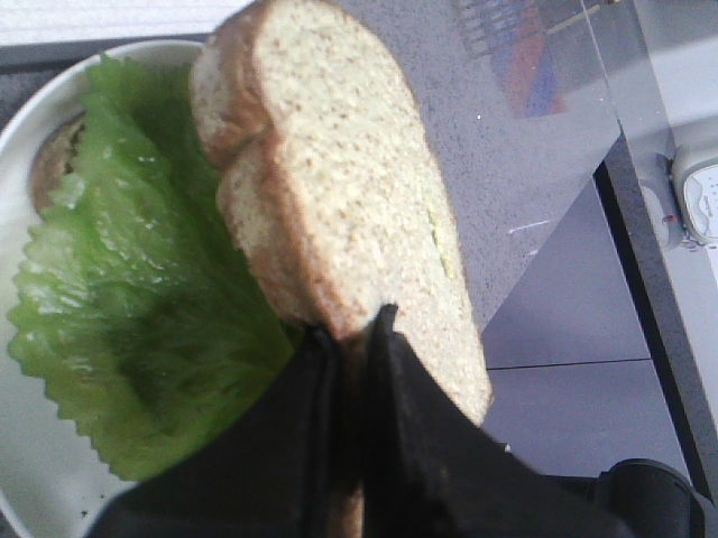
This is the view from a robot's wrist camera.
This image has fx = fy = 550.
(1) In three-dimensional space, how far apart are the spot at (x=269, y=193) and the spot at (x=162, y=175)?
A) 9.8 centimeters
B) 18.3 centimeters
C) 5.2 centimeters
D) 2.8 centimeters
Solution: C)
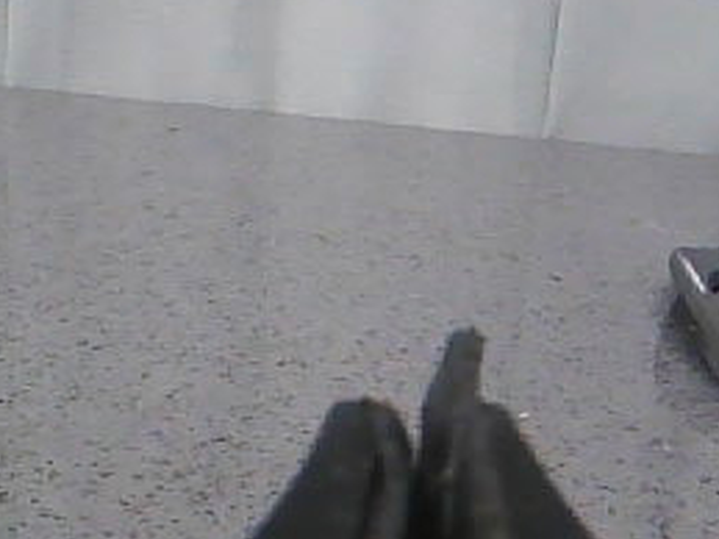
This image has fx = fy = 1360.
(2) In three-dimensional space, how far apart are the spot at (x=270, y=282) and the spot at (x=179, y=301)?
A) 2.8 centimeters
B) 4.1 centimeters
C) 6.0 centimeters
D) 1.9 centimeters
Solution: B)
